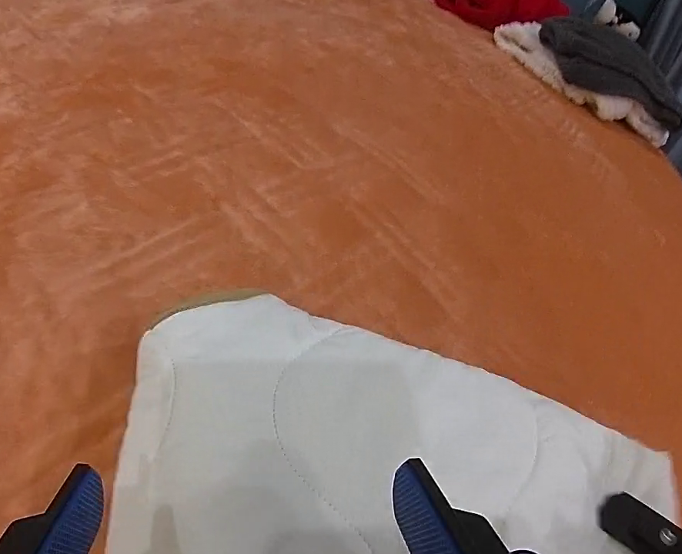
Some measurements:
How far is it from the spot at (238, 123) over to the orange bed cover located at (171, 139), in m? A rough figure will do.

0.07 m

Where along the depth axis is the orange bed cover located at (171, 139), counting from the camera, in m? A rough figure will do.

0.39 m

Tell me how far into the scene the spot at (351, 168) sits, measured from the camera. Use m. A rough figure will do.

0.44 m

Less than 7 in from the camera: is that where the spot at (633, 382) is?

no

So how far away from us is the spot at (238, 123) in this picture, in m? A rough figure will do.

0.44 m

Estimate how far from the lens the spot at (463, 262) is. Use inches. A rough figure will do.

16 in

